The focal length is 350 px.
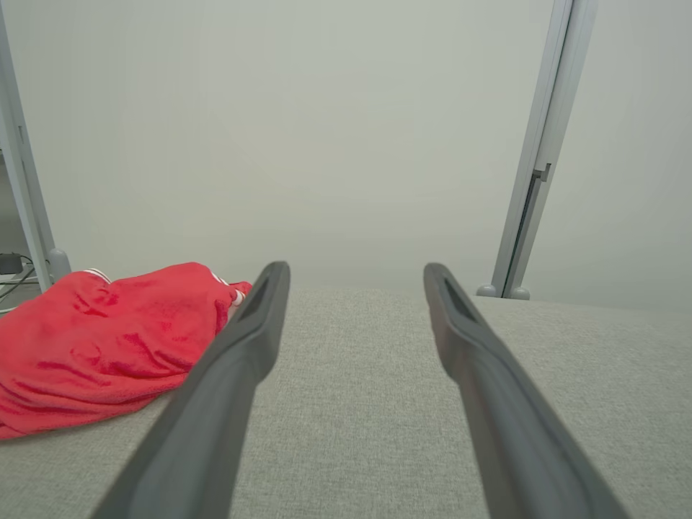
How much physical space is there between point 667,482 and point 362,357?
0.229 meters

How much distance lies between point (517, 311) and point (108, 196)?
0.791 metres

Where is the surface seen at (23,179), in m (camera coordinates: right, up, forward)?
(-0.709, 0.175, 0.784)

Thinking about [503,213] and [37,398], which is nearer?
[37,398]

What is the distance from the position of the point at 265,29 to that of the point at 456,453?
0.658 metres

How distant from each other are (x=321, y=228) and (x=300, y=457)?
523 mm

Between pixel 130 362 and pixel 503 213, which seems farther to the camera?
pixel 503 213

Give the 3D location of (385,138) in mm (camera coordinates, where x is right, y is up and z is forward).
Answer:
(72, 219, 635)

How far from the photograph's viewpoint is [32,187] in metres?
0.761

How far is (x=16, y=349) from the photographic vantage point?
0.277 m

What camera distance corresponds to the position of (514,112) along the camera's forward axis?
0.592 meters

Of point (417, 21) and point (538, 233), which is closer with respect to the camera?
point (417, 21)

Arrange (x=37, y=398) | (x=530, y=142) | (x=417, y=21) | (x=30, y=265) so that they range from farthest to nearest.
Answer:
1. (x=30, y=265)
2. (x=530, y=142)
3. (x=417, y=21)
4. (x=37, y=398)

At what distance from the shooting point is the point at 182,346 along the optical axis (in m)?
0.289

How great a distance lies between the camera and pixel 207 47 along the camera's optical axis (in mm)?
605

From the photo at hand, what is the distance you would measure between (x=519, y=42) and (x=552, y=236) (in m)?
0.358

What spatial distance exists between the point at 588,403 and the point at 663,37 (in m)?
0.628

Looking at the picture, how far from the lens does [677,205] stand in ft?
2.022

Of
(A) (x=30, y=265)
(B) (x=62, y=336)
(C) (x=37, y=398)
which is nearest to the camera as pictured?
(C) (x=37, y=398)

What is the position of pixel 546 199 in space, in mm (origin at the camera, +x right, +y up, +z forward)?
(381, 114, 646)

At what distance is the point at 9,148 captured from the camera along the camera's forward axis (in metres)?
0.747

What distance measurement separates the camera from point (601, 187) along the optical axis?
623mm

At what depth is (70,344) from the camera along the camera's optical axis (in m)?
0.272
